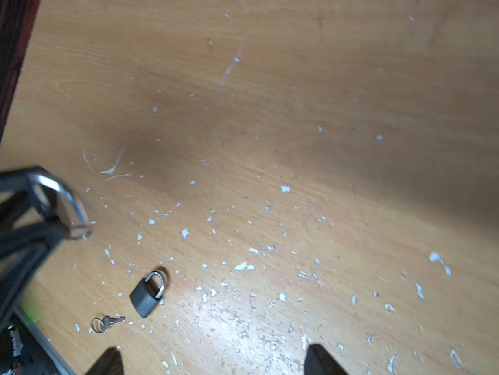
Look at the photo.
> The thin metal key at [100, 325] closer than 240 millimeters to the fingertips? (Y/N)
N
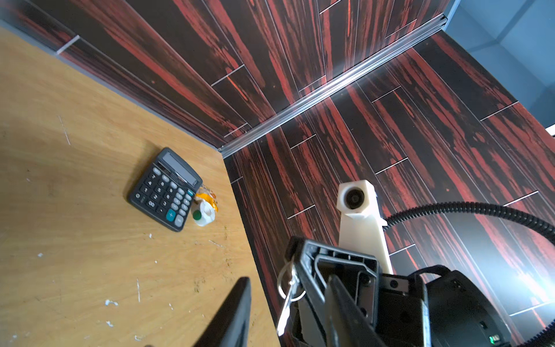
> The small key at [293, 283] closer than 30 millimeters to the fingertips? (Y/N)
Y
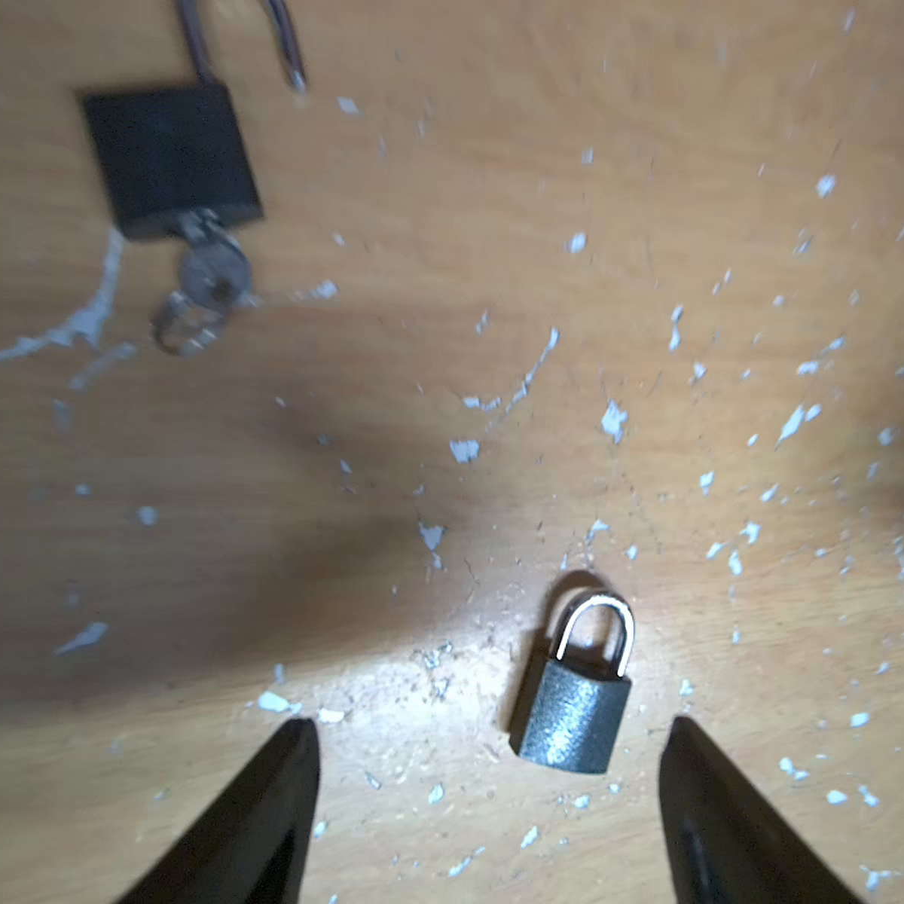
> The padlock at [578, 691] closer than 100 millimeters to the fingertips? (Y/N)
Y
